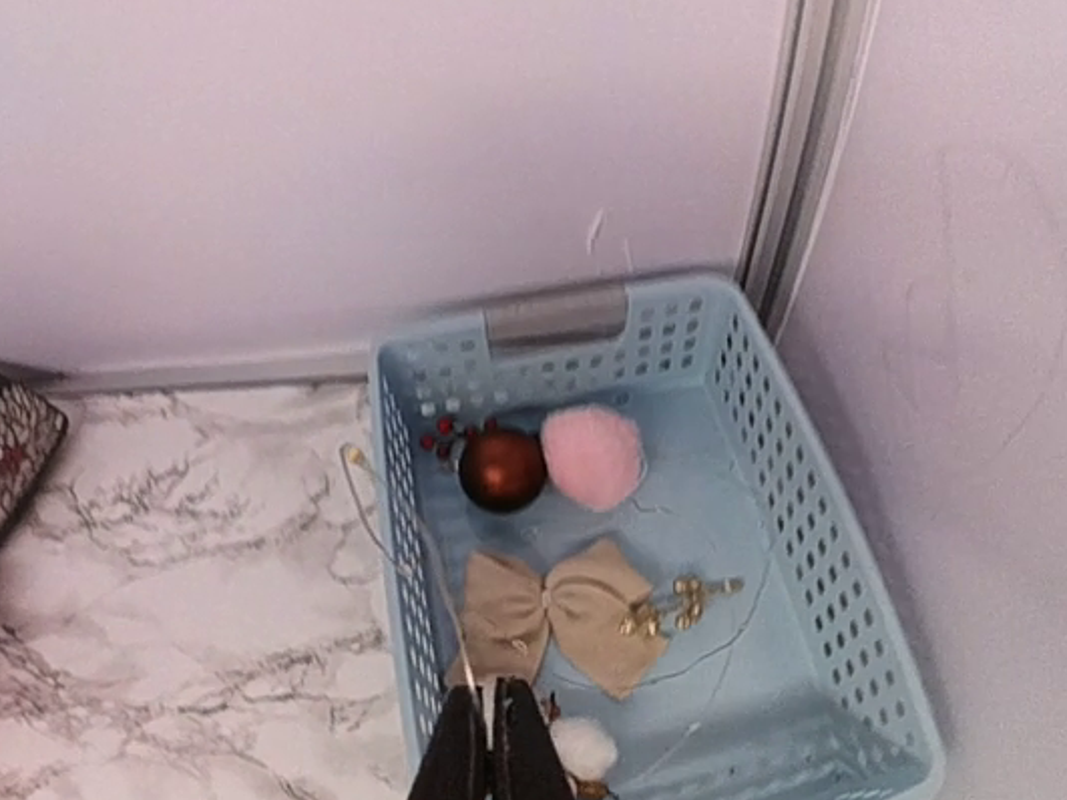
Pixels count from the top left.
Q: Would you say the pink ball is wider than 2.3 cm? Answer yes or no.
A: Yes
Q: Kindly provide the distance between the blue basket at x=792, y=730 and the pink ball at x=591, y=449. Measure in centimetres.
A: Going straight from the blue basket at x=792, y=730 to the pink ball at x=591, y=449 covers 18.4 cm.
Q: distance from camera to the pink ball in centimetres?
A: The scene depth at the pink ball is 36.1 cm.
